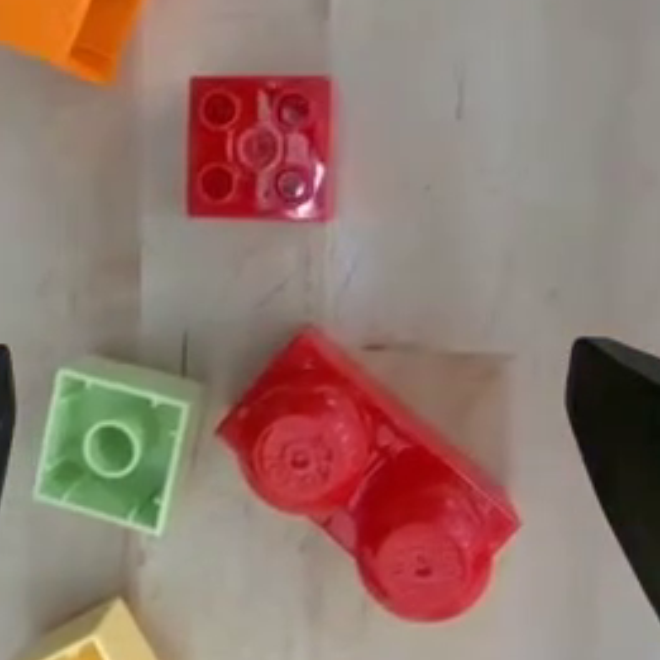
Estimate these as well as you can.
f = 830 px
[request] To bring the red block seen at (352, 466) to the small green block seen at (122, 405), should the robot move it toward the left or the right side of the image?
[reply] left
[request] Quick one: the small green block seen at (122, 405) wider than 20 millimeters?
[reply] yep
